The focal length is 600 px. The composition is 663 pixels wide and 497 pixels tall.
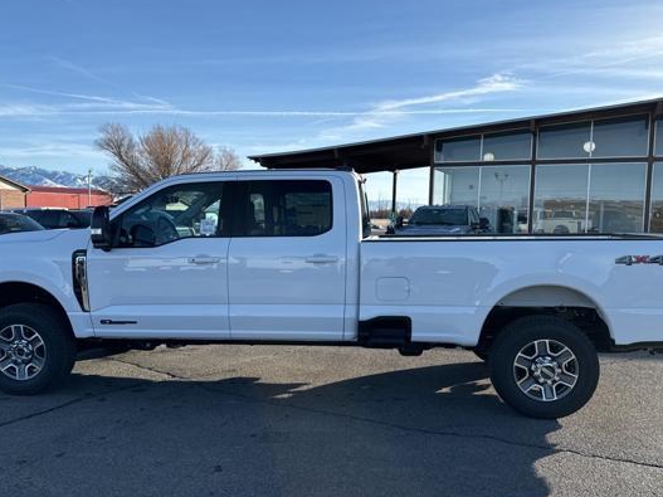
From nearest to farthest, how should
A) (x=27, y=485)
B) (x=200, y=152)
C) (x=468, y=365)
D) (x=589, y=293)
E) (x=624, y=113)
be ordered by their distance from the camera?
1. (x=27, y=485)
2. (x=589, y=293)
3. (x=468, y=365)
4. (x=624, y=113)
5. (x=200, y=152)

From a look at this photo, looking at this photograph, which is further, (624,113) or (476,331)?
(624,113)

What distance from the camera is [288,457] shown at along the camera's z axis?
420 cm

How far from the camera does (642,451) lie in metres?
4.39

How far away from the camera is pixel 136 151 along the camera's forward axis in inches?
2131

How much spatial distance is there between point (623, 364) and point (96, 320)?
19.1ft

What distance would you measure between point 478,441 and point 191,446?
2.17 metres

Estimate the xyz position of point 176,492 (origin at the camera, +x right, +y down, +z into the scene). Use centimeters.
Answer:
(-95, 150, 366)

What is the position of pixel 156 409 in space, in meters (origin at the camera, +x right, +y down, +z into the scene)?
(-1.54, 1.41, 5.26)

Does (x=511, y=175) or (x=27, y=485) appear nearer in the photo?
(x=27, y=485)

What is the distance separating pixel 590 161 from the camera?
69.1ft

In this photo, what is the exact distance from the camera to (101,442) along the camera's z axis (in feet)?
14.7

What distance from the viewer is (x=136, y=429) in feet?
15.6

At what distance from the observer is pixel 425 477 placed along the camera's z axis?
3922 mm

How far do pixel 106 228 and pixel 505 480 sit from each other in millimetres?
3840

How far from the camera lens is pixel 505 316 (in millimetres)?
5413

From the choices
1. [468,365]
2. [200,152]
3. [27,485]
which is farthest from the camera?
[200,152]

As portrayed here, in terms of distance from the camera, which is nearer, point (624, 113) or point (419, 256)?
point (419, 256)

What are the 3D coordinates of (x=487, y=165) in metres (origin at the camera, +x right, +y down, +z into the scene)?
(5.82, -3.09, 22.53)

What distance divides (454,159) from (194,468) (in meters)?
20.4

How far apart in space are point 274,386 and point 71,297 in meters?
2.10

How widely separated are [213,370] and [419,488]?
339 cm

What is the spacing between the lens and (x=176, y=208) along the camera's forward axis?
558 centimetres
